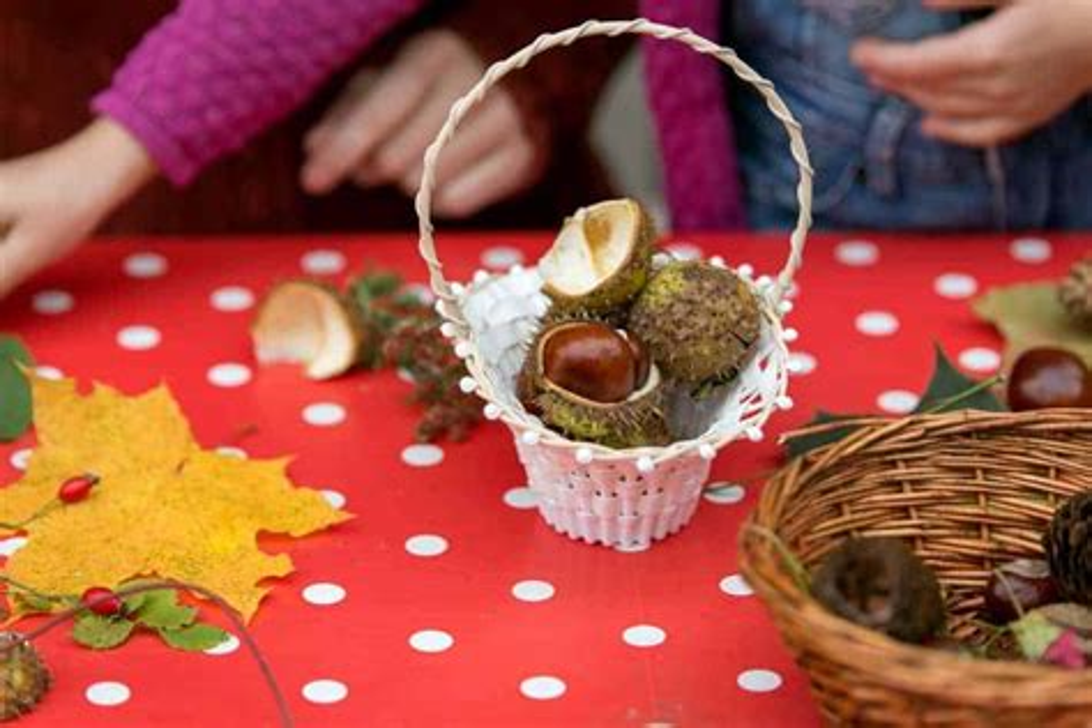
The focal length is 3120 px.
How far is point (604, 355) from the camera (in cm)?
119.5
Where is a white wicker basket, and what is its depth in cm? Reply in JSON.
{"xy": [514, 319], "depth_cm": 127.2}
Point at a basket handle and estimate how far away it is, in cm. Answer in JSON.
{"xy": [567, 42], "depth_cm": 119.5}
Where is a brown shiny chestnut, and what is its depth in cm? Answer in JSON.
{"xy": [590, 362], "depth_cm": 119.4}
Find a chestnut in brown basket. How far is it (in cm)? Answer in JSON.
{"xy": [881, 588], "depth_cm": 107.4}
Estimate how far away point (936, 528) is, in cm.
119.0
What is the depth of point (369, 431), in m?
1.330
